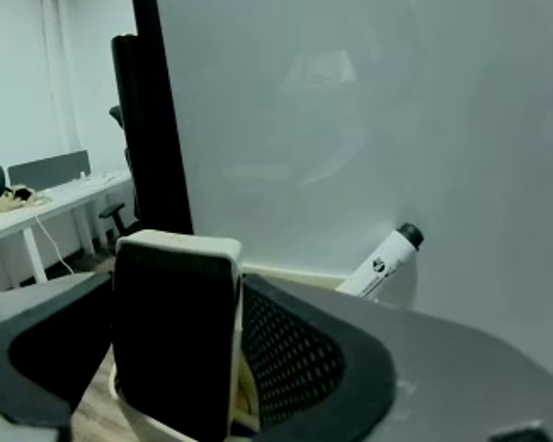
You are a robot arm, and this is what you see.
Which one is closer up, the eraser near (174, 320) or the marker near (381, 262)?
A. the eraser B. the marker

A

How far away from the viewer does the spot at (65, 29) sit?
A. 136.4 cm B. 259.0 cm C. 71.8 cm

A

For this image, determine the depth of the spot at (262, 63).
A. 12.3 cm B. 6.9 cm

A

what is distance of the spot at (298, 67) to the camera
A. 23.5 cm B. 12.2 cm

B

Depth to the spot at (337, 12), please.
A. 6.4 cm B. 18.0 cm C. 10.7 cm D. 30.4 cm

C

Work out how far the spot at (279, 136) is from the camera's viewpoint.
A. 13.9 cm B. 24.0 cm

A

